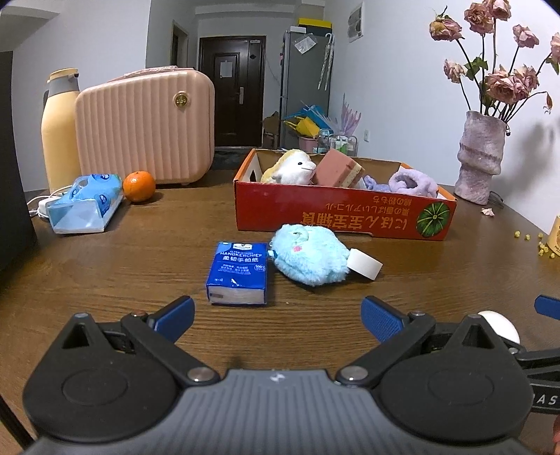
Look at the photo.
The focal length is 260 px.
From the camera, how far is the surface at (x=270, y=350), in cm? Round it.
About 19cm
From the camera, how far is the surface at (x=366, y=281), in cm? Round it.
About 27cm
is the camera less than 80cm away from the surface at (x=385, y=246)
Yep
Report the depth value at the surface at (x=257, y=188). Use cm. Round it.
About 32cm
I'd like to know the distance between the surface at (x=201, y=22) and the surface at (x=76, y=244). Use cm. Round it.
About 492cm
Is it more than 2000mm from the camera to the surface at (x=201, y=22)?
Yep
